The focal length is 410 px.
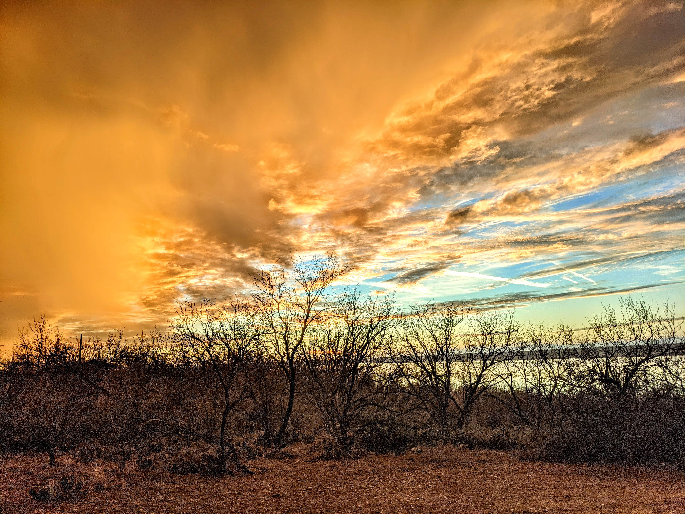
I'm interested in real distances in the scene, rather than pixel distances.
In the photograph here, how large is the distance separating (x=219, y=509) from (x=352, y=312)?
28.7 ft

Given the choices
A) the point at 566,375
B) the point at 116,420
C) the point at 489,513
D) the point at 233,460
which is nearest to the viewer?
the point at 489,513

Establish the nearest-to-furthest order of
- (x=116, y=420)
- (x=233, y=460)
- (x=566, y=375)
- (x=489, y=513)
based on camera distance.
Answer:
(x=489, y=513)
(x=233, y=460)
(x=116, y=420)
(x=566, y=375)

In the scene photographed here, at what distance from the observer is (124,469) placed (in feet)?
33.2

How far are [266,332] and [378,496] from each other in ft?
19.2

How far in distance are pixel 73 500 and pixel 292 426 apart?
746 centimetres

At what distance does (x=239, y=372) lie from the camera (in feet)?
50.7

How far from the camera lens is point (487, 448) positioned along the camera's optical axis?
44.1 feet

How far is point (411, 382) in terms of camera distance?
56.1ft

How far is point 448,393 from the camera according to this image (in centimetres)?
1603

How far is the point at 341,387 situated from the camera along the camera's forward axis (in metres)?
14.4

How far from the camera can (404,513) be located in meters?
7.47

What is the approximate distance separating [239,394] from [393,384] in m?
6.37

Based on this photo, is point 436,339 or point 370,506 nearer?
point 370,506

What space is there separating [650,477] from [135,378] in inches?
791

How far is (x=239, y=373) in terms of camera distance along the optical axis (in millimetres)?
15469

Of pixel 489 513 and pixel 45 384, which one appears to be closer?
pixel 489 513

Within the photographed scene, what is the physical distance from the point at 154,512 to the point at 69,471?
404 centimetres

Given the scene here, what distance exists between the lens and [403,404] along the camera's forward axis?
16844mm

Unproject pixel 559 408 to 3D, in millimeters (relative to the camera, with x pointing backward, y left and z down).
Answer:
(-17016, -8908, 6228)

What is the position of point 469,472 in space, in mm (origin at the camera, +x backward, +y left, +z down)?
(-10469, -3201, 5450)

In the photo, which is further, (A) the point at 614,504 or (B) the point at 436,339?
(B) the point at 436,339

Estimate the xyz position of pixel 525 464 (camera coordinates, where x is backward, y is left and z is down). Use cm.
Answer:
(-1130, -498, 565)
